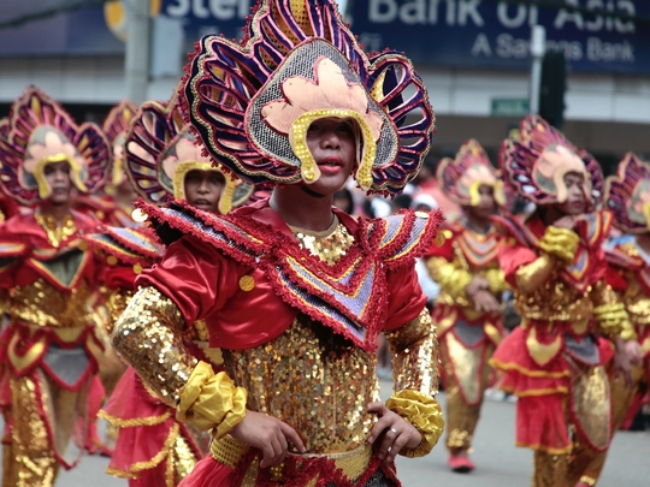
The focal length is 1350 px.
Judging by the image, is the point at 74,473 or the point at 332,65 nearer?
the point at 332,65

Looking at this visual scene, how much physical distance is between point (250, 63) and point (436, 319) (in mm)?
6952

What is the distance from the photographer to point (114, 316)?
19.7 ft

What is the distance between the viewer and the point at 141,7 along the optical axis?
15862mm

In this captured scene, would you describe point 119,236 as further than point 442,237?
Yes

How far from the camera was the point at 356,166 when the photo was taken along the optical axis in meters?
3.84

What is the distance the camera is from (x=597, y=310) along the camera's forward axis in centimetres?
776

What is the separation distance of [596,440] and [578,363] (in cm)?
45

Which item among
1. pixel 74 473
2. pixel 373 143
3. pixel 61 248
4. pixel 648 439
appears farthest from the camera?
pixel 648 439

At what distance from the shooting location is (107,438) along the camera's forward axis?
10.0 metres

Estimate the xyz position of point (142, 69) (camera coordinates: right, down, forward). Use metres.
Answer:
(-2.14, -2.05, 15.81)

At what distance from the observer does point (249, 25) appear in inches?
152

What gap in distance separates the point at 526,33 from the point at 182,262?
19962 millimetres

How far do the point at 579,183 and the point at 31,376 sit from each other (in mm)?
3276

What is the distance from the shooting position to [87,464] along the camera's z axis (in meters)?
9.39

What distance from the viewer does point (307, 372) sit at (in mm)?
3673

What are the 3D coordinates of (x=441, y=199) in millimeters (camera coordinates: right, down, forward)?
(1404, -538, 16250)

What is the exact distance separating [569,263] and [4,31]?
21609 millimetres

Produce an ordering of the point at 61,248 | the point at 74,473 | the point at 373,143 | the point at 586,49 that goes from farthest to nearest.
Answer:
1. the point at 586,49
2. the point at 74,473
3. the point at 61,248
4. the point at 373,143

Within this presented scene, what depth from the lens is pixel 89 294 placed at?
25.0 ft

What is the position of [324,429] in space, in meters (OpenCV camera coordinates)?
(0.00, 0.51, 3.70)

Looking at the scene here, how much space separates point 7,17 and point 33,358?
70.6 feet

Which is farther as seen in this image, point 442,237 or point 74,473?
point 74,473
